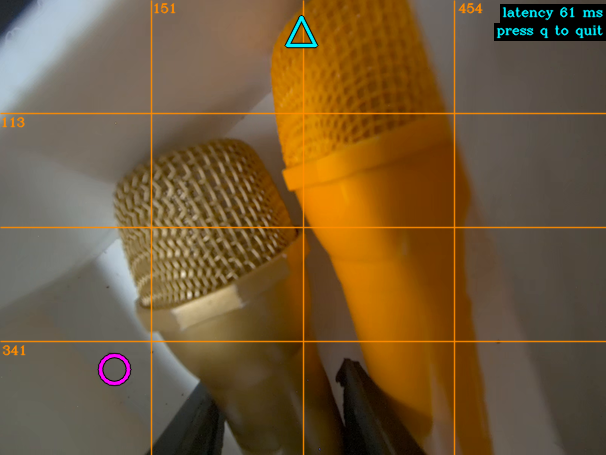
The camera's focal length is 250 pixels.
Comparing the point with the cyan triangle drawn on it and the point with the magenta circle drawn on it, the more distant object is the point with the magenta circle drawn on it.
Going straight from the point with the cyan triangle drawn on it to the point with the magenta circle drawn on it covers 137 millimetres.
